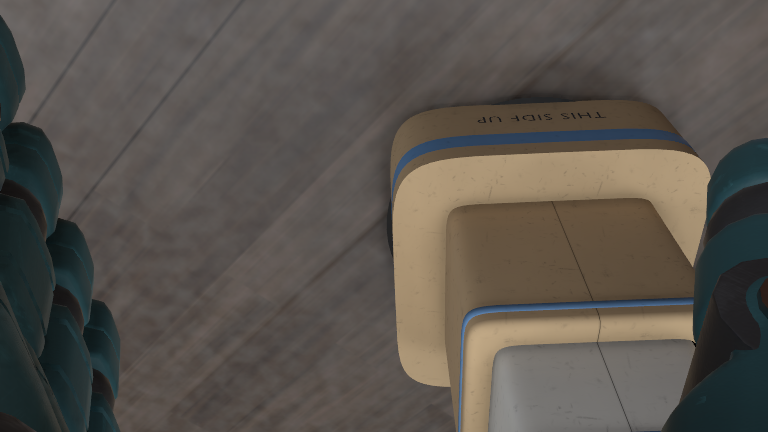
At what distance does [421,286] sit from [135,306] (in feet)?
2.169

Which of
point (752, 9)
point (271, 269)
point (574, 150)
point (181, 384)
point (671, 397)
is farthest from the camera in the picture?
point (181, 384)

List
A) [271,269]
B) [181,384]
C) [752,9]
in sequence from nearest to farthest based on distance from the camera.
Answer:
[752,9] < [271,269] < [181,384]

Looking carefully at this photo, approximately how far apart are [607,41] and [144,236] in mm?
932

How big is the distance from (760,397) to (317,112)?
1.114 metres

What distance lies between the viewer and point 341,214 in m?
1.297

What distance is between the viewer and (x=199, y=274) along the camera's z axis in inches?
54.20

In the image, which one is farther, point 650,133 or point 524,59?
point 524,59

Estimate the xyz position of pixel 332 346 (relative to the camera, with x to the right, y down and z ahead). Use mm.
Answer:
(-115, 292, 1496)

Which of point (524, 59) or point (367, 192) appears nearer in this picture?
point (524, 59)

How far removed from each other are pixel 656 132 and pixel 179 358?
1.102 meters

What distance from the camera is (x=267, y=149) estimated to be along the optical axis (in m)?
1.216

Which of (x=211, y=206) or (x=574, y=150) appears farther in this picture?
(x=211, y=206)

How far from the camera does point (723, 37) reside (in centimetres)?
110.8

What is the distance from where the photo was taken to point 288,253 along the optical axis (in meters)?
1.349

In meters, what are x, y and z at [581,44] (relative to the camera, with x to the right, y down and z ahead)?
(0.329, -0.286, 1.112)

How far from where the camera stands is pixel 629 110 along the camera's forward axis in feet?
3.658

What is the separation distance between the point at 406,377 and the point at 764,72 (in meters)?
0.956

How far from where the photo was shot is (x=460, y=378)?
2.984 feet

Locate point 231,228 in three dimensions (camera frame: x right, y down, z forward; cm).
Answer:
(-30.0, 2.5, 131.3)

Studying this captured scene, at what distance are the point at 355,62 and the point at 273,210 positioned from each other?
341 millimetres

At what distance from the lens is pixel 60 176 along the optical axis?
0.553ft

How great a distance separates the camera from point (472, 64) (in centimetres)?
113.0
